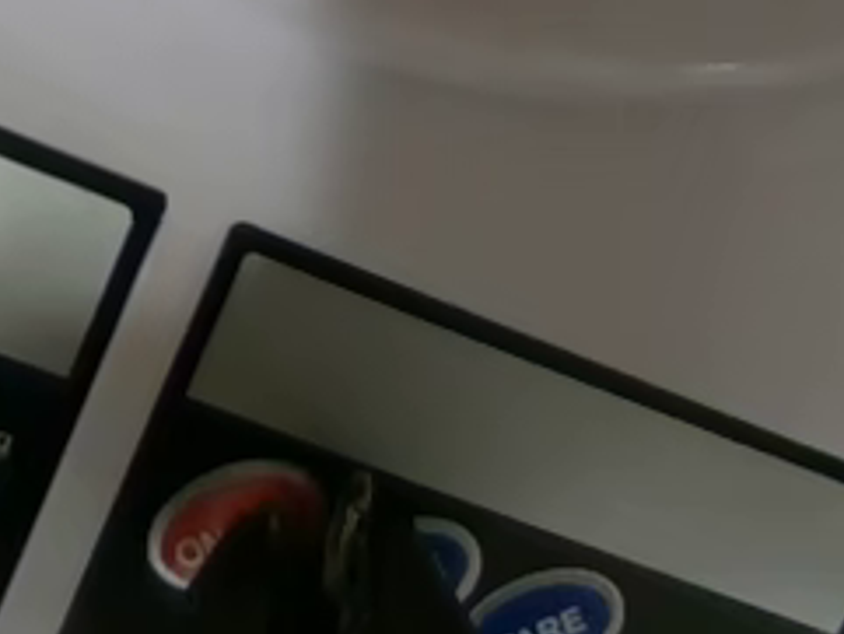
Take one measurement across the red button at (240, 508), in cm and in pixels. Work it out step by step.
Real size ≈ 1.5 cm
Edge pixels: (147, 555), (307, 475)
Apparent size = √((307 - 147)² + (555 - 475)²) = 179 px
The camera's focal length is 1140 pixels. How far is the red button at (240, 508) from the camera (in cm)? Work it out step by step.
Depth = focal length × real size / apparent size = 1140 × 1.5 / 179 = 9.6 cm
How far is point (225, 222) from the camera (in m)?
0.091
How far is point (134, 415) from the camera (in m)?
0.093
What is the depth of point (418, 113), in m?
0.093
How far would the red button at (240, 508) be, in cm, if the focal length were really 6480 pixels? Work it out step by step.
Depth = focal length × real size / apparent size = 6480 × 1.5 / 179 = 54.3 cm
